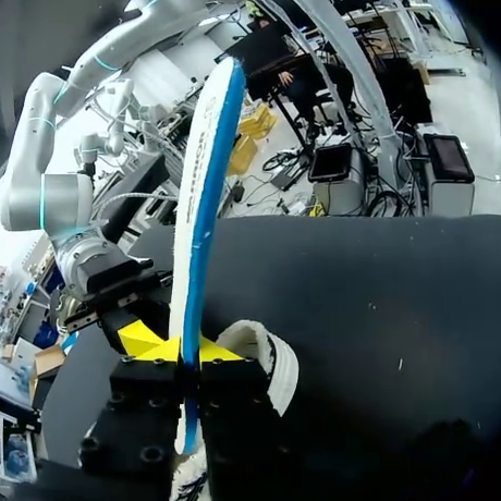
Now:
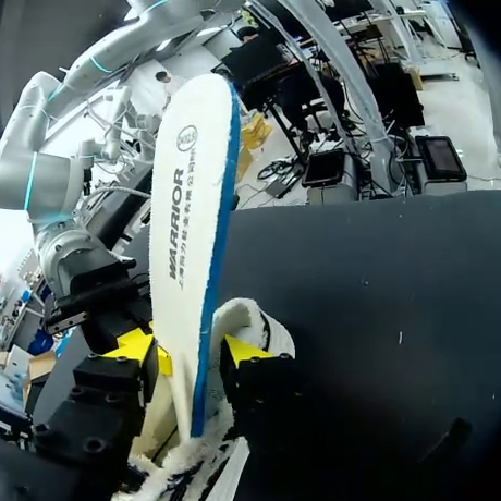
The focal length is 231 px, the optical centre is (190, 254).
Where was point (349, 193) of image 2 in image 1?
[355, 189]
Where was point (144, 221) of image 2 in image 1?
[149, 212]
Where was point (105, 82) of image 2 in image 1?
[108, 77]
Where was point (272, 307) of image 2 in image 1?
[278, 324]
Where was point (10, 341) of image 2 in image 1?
[15, 334]
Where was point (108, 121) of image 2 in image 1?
[111, 114]
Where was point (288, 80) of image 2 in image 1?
[293, 71]
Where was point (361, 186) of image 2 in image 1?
[367, 182]
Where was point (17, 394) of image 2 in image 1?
[23, 387]
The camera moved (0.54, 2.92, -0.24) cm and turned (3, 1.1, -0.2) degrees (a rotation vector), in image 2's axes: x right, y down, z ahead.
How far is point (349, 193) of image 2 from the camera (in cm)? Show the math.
Match in image 1: (355, 189)
Lens distortion: too large to triangulate
Estimated depth ≈ 77.9 cm
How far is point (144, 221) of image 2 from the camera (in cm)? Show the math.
Match in image 1: (149, 212)
Lens distortion: small
With the camera's turn undone = (149, 212) rotated by (-3, -1.1, 0.2) degrees = (145, 224)
Shift in y = 224 − 221 = 3 px, too small to triangulate
Estimated depth ≈ 227.6 cm
